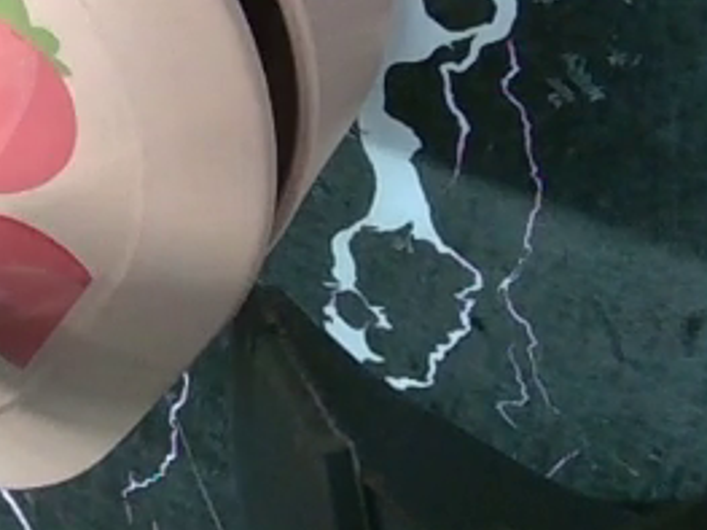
[request] What's the distance to point x=248, y=138 from the camera position? Write numbers in words.
[reply] Five inches
[request] Which is further into the scene, point x=245, y=297 or point x=614, y=49?
[reply] Point x=614, y=49
[request] farther from camera: point x=194, y=149 than point x=630, y=189? (yes/no)
[reply] No
[request] How far off is point x=17, y=111 from whoever took this picture? Write numbers in words.
[reply] Five inches
[request] Check: point x=288, y=111 nearer than 3 inches to camera? (yes/no)
[reply] No
[request] distance from point x=245, y=297 to point x=248, y=138? Write numbers in words.
[reply] One inch
